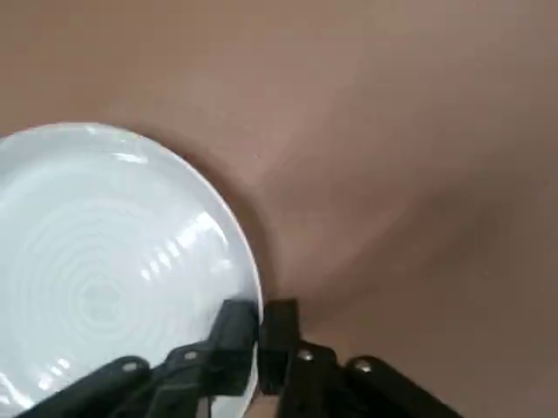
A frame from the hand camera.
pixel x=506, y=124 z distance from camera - 14.7 centimetres
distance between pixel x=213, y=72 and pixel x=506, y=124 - 13.6 centimetres
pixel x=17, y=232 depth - 17.6 centimetres
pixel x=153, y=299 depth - 17.0 centimetres
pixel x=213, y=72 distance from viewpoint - 16.3 centimetres
